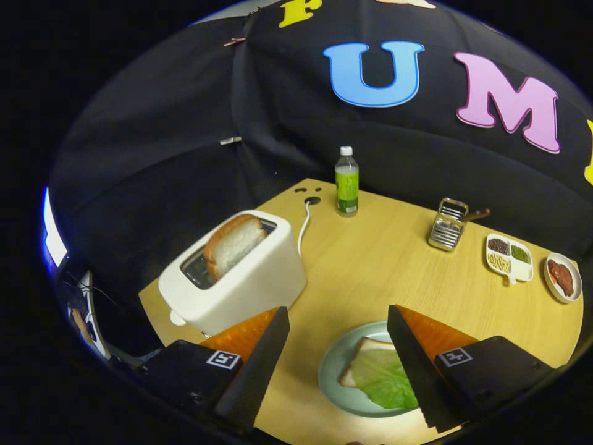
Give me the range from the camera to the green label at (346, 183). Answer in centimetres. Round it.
50 cm, roughly.

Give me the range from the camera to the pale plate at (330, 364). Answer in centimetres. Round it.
21 cm, roughly.

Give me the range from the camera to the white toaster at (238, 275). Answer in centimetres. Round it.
21 cm, roughly.

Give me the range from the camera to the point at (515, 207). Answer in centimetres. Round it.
34 cm, roughly.

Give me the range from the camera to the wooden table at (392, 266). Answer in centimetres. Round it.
38 cm, roughly.

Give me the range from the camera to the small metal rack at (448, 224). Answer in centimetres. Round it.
38 cm, roughly.

